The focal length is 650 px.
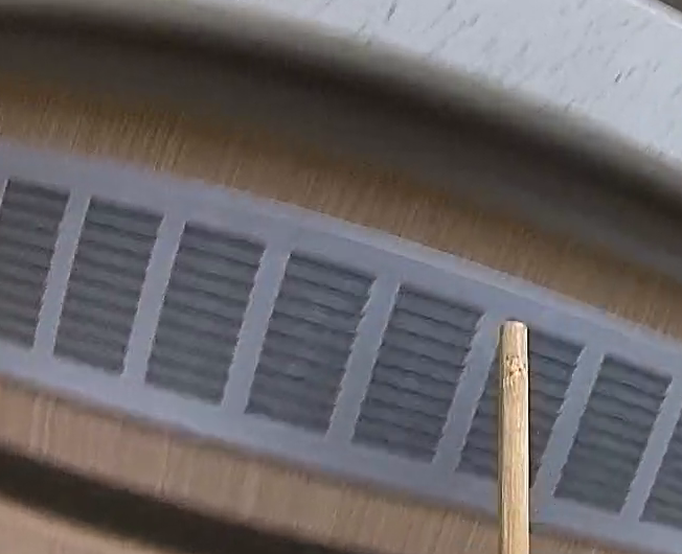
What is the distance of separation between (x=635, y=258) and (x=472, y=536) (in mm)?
112

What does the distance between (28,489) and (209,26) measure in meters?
0.172

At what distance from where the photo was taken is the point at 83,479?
0.699 feet

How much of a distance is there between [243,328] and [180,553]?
87mm

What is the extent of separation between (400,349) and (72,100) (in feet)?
0.474

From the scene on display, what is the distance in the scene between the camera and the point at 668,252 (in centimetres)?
20.3

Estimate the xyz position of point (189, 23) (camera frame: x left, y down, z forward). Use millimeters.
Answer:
(53, -84, 197)

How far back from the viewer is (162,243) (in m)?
0.205

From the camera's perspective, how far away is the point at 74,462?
207 mm

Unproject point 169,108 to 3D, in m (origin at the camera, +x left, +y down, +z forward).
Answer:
(0.058, -0.058, 0.206)

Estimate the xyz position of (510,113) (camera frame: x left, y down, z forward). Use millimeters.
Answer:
(-50, -52, 192)

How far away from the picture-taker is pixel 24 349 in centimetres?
20.7

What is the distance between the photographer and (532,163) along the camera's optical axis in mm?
204

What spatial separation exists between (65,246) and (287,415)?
3.79 inches

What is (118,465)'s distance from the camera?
0.206 m

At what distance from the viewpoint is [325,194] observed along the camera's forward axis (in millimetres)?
205

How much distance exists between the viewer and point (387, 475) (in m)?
0.204
